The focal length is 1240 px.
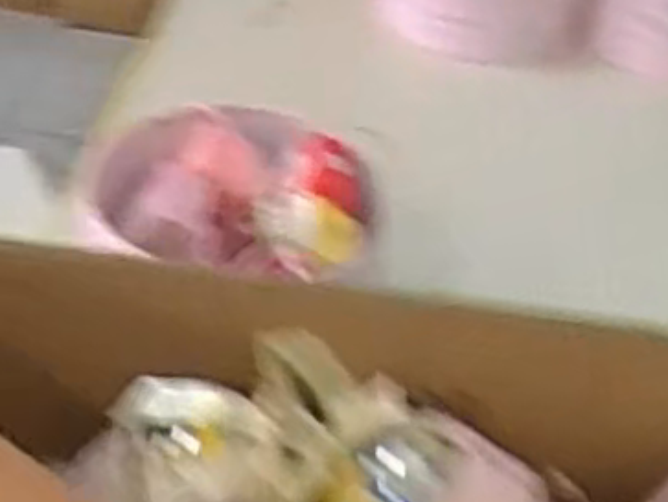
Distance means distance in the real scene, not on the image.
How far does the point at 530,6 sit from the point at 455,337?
0.940 metres

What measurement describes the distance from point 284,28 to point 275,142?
0.473m

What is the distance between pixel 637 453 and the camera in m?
0.570

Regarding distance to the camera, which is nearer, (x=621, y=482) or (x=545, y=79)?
(x=621, y=482)

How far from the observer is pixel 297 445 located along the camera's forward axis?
21.78 inches

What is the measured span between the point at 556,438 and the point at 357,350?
10.5cm

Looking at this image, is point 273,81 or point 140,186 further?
point 273,81

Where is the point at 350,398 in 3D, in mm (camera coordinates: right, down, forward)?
(7, 65, 544)

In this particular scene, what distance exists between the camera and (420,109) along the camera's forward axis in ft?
4.739

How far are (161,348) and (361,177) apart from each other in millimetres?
415

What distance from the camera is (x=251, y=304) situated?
54.2 centimetres

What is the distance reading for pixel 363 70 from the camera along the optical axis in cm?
140.5

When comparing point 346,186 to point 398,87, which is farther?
point 398,87

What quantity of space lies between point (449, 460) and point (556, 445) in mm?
76

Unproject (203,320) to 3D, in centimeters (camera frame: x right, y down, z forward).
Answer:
(-5.8, 3.1, 54.6)

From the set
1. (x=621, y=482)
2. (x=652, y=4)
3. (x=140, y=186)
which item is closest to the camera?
(x=621, y=482)

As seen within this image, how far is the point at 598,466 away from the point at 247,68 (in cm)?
95.8

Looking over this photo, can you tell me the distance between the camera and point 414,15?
1431 millimetres

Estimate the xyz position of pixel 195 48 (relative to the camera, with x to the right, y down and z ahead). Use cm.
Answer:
(-16.5, -24.2, 149.0)

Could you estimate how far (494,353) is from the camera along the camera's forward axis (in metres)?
0.553

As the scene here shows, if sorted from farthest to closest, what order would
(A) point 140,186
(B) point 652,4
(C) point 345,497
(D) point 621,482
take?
(B) point 652,4, (A) point 140,186, (D) point 621,482, (C) point 345,497

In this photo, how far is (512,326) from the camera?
0.543m

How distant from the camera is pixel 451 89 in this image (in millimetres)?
1446
